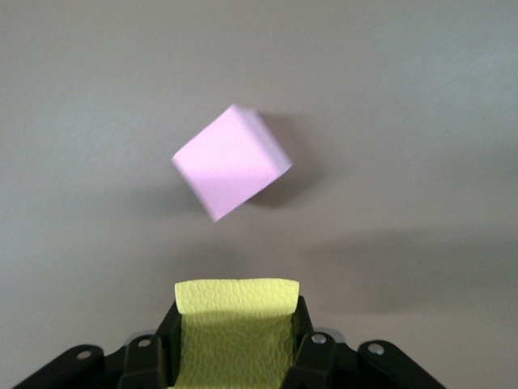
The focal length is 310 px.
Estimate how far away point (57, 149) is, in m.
0.333
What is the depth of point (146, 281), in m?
0.336
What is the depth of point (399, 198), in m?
0.263
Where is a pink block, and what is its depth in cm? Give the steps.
Location: (232, 173)
Edge pixels: (208, 124), (256, 193)
Size in pixels = √((256 − 208)² + (193 − 124)²) = 84 px
Actual size ≈ 6.0 cm
Distance = focal length × actual size ÷ size in pixels = 310 × 6.0 ÷ 84 = 22.1 cm
